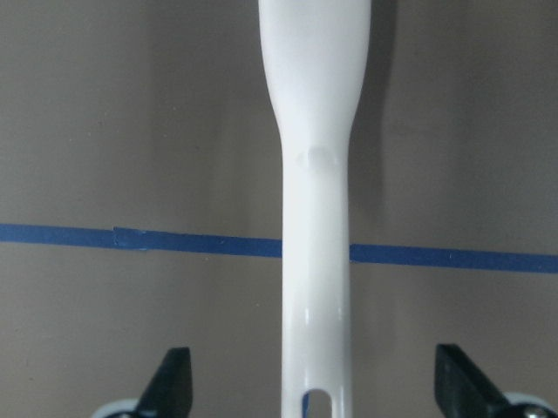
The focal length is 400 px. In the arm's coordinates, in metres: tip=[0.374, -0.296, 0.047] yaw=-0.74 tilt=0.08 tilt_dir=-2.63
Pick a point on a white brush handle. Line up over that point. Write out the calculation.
White brush handle: pixel (315, 39)
Spot straight below the gripper: (311, 357)
Gap right in the picture: about 0.002 m
Gap up in the picture: about 0.118 m
Picture right, in the arm's axes = (cos(yaw), sin(yaw)) = (cos(-0.74), sin(-0.74)) = (0.738, -0.674)
Picture up, in the arm's axes = (-sin(yaw), cos(yaw)) = (0.674, 0.738)
Move = gap right * picture right + gap up * picture up = 0.002 * (0.738, -0.674) + 0.118 * (0.674, 0.738) = (0.081, 0.086) m
Goal = tip + move = (0.374, -0.296) + (0.081, 0.086) = (0.455, -0.210) m
Distance to move = sqrt(0.081^2 + 0.086^2) = 0.118 m
Already lined up (within 0.02 m)? 0.118 >= 0.02, so no
